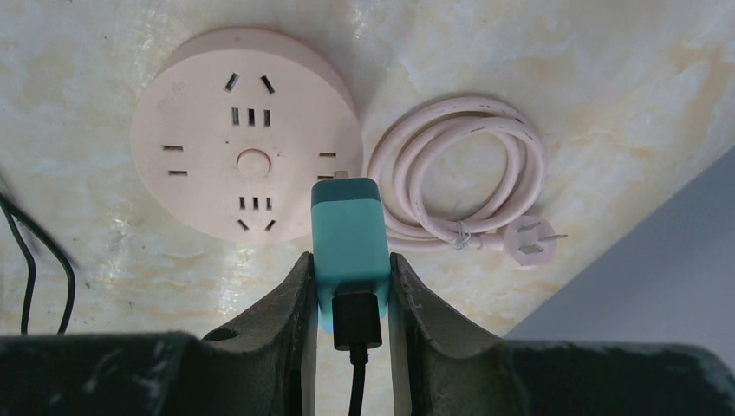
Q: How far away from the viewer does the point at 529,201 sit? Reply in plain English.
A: The estimated depth of the point at 529,201 from the camera is 22.8 cm.
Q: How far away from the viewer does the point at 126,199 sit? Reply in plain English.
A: The estimated depth of the point at 126,199 from the camera is 20.4 cm.
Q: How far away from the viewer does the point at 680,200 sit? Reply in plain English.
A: The estimated depth of the point at 680,200 from the camera is 27.2 cm.
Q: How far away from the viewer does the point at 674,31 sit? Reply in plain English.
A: The estimated depth of the point at 674,31 from the camera is 18.8 cm.
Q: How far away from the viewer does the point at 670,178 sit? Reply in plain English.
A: The estimated depth of the point at 670,178 from the camera is 25.7 cm.
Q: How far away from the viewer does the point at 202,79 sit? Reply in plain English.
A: The estimated depth of the point at 202,79 from the camera is 14.2 cm.
